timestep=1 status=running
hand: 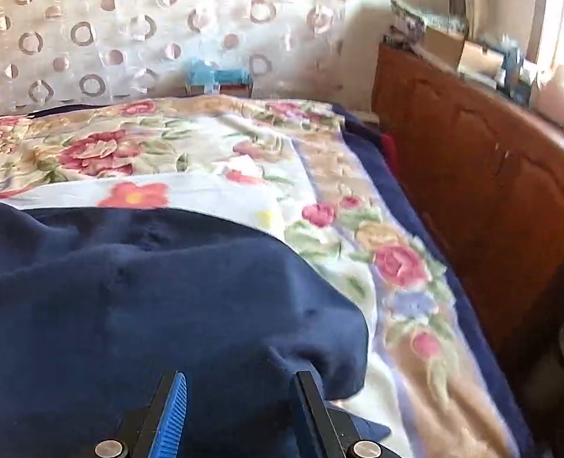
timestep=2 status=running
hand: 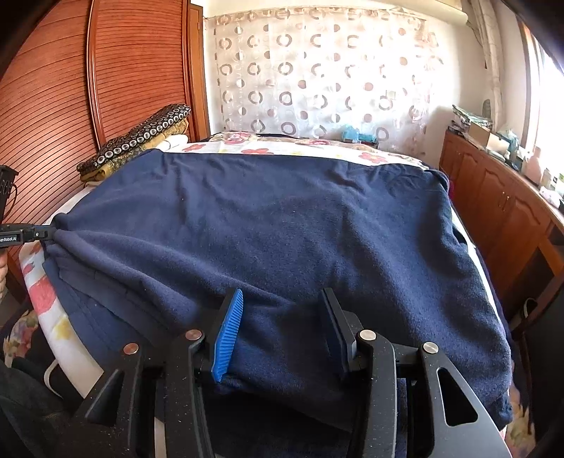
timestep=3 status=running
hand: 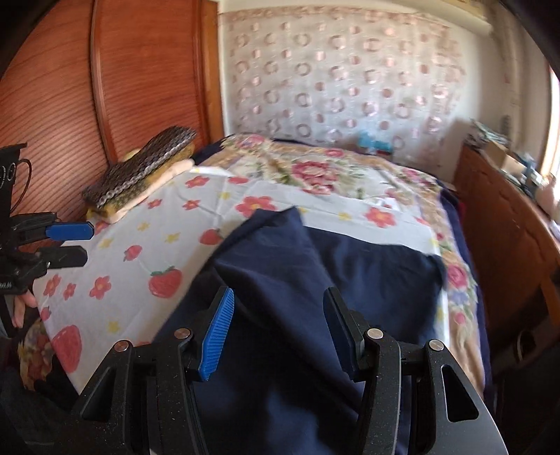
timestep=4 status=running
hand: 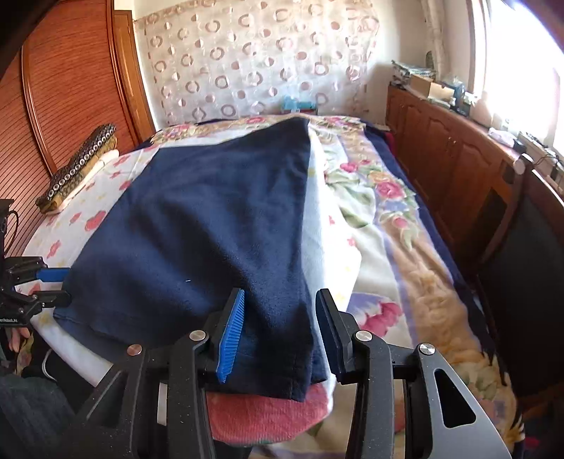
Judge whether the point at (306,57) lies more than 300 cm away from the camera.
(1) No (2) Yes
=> (1)
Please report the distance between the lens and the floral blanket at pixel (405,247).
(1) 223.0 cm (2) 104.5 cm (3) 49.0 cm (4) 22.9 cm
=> (3)
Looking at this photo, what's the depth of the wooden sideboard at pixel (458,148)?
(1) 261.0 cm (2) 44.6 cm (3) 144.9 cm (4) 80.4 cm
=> (4)
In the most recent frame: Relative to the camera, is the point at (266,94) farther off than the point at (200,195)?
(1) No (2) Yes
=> (2)
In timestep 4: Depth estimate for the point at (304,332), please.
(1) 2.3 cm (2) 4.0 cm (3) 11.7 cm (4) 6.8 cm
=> (3)
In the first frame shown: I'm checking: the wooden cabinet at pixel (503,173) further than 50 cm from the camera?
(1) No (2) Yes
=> (2)
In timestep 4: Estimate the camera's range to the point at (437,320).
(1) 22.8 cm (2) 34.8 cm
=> (2)
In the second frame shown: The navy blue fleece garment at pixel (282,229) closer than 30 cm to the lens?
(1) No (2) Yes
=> (2)
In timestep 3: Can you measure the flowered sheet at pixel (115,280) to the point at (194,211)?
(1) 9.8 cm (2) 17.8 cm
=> (2)
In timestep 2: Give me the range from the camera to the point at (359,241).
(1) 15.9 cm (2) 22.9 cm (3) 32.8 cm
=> (1)
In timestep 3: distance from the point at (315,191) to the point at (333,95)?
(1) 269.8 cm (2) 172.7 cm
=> (2)
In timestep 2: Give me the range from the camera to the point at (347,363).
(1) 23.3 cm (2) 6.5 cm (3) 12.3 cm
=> (2)
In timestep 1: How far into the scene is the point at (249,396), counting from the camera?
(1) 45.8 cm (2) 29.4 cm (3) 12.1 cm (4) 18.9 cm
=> (3)
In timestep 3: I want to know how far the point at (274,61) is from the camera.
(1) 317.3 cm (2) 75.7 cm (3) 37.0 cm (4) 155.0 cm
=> (4)
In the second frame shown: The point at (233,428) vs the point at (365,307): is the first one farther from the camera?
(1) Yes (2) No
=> (2)
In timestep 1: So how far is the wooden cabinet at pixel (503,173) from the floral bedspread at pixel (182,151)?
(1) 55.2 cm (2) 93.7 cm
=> (2)
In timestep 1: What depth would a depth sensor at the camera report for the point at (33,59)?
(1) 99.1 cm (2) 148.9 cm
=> (2)
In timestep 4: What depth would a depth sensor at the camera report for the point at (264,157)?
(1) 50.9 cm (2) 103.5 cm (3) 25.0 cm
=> (3)
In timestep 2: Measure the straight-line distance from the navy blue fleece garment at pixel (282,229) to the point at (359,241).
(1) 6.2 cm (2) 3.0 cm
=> (1)
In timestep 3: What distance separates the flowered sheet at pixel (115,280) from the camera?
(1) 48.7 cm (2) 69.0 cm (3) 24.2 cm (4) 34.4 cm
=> (3)
